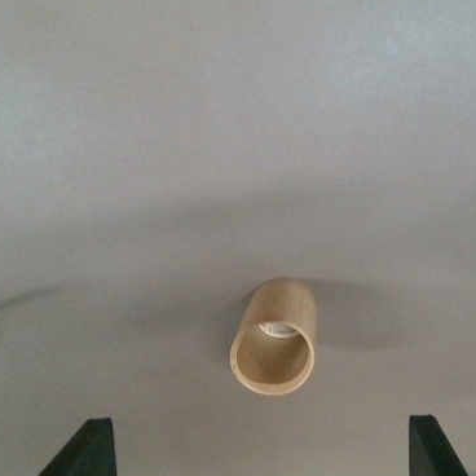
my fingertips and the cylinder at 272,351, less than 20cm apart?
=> No
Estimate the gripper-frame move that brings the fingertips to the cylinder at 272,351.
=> 1.2cm to the left, 10.8cm down, 38.1cm forward
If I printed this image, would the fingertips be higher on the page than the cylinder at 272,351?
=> No
